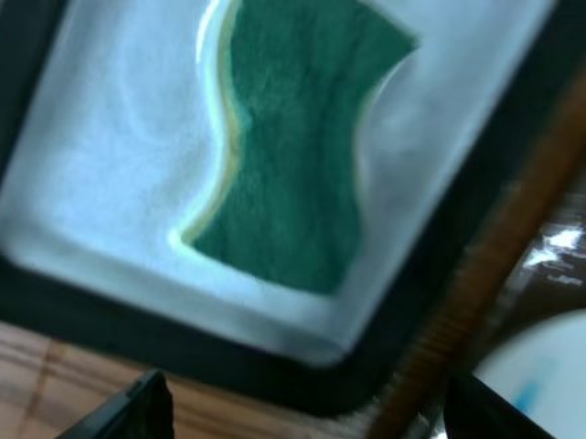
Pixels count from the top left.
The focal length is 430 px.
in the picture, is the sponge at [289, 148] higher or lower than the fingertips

higher

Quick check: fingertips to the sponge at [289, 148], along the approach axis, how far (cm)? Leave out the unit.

9.1

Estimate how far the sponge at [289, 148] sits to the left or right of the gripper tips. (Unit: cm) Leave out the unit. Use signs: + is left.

0.7

